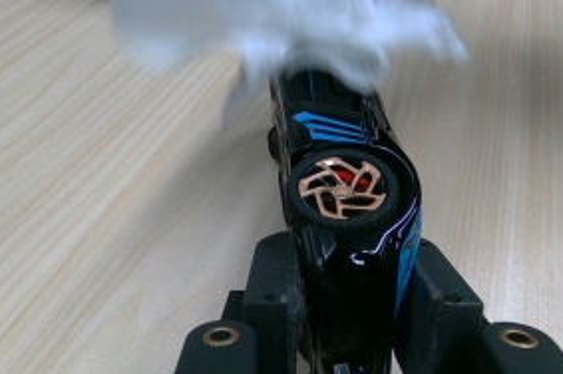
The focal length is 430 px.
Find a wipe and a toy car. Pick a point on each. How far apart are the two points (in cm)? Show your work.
Wipe: at (337, 36), depth ≈ 8.8 cm
Toy car: at (349, 180), depth ≈ 7.6 cm
Offset across the image ≈ 3.1 cm
Depth offset = 8.8 − 7.6 = 1.2 cm
Straight-line distance = √(offset across the image² + depth offset²) = √(3.1² + 1.2²) = 3.3 cm
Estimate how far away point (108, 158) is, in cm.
18.6
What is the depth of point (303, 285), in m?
0.079
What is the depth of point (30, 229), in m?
0.161
